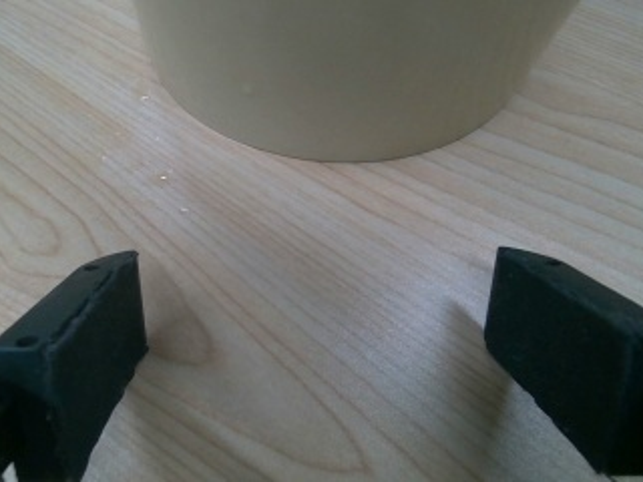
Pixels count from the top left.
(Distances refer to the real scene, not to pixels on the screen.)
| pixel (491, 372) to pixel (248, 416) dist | 2.2 inches |
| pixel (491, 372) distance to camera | 4.0 inches |
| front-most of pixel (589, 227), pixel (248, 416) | Pixel (248, 416) |
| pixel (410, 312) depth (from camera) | 4.2 inches |
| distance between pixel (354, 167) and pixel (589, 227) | 2.5 inches |
